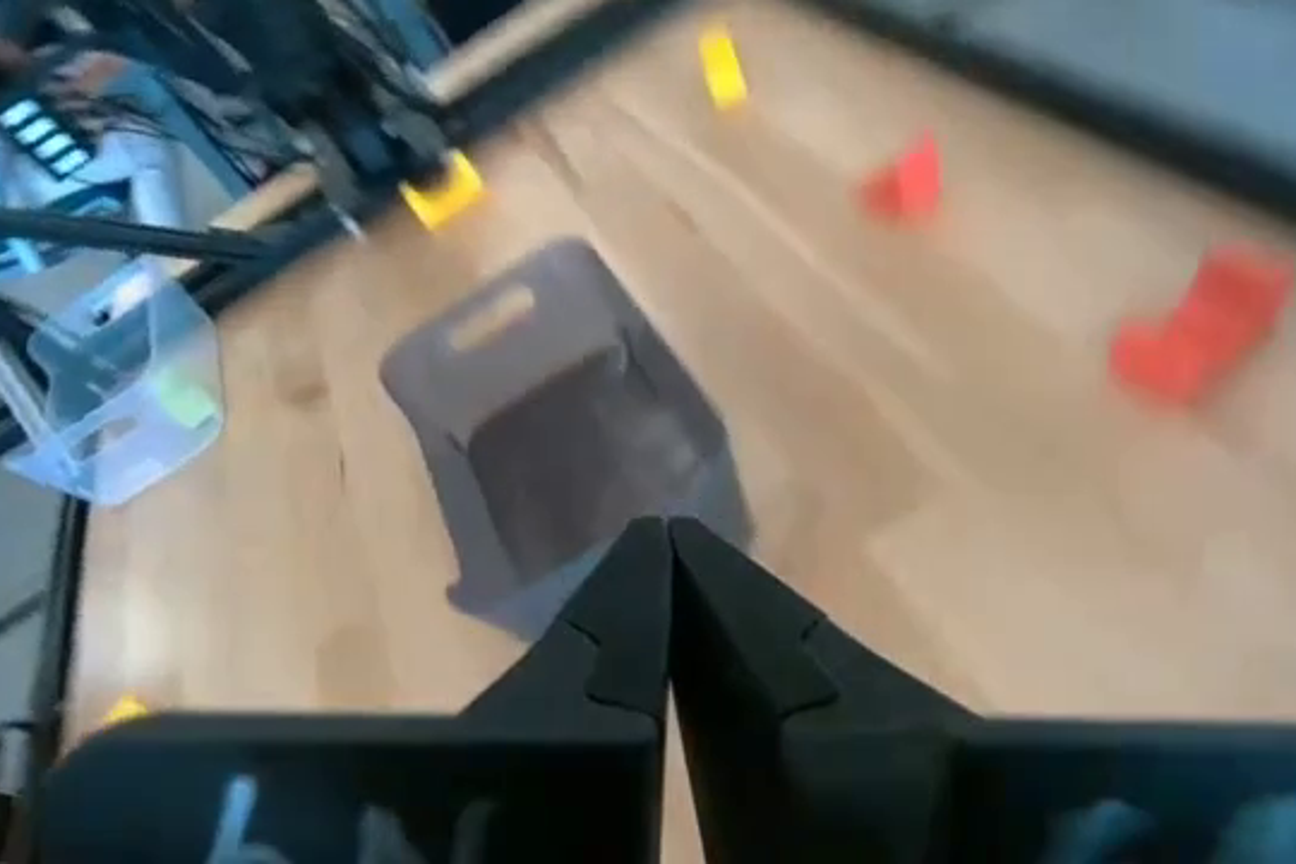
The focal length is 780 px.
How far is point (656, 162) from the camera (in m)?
0.570
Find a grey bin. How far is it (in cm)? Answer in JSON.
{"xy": [570, 430], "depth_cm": 46.1}
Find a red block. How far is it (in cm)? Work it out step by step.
Location: (901, 193)
Opposite edges: (879, 212), (939, 164)
Size in the image = √((939 − 879)² + (212 − 164)²) = 77 px
Actual size ≈ 4.5 cm
Distance from the camera = focal length × actual size ÷ size in the image = 780 × 4.5 ÷ 77 = 45.6 cm
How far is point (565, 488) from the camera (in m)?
0.439
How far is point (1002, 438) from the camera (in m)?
0.345
